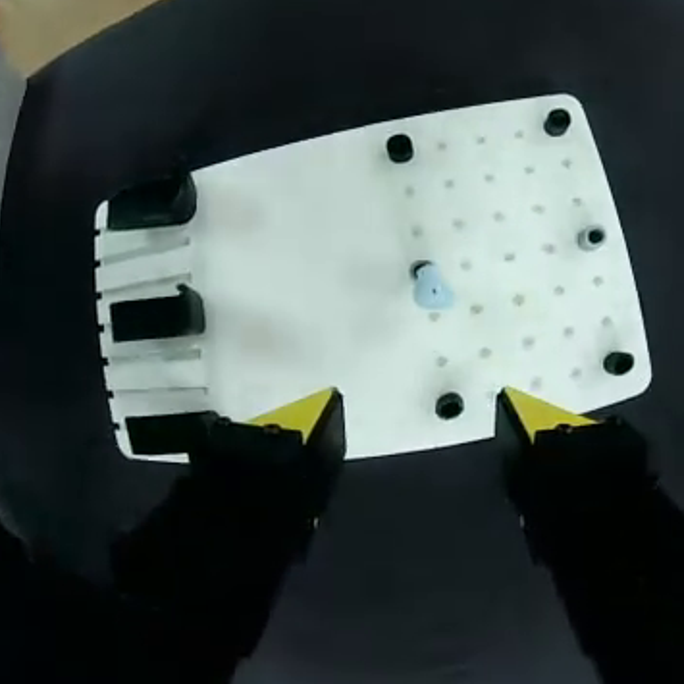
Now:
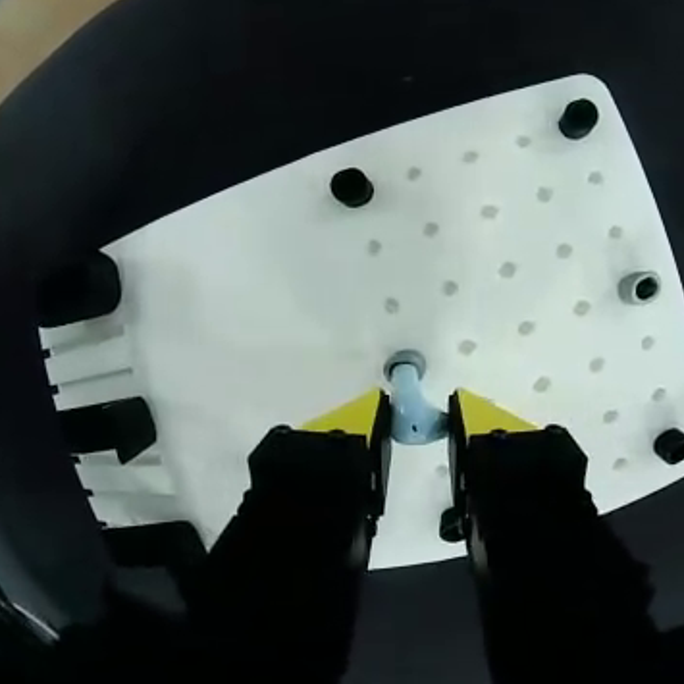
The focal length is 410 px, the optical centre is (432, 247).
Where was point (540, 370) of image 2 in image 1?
[517, 289]
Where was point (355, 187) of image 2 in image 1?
[403, 148]
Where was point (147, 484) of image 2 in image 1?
[180, 377]
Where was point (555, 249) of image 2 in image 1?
[533, 207]
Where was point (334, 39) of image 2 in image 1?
[390, 47]
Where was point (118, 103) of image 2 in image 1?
[200, 67]
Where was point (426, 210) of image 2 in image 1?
[447, 171]
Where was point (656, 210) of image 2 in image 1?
[608, 190]
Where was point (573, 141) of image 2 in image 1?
[552, 137]
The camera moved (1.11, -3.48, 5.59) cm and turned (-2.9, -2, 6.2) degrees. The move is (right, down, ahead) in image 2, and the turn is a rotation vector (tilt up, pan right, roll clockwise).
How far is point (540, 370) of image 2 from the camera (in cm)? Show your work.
In image 1: (517, 289)
Lens distortion: too large to triangulate
Estimated depth ≈ 12.5 cm
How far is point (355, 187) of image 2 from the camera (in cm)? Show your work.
In image 1: (403, 148)
Lens distortion: small
Corrected for the turn = (403, 148) rotated by (2.9, 2, -6.2) degrees = (405, 129)
Disparity in y = 129 − 187 = -58 px
Pixels from centre = 129 − 247 = -118 px
Depth = (focal length × move down − pixels from centre × move ahead) ÷ disparity = (410 × (-3.48) − (-118) × 5.59) ÷ (-58) = (-1426.8 − (-659.62)) ÷ (-58) = -767.18 ÷ (-58) = 13.2 cm
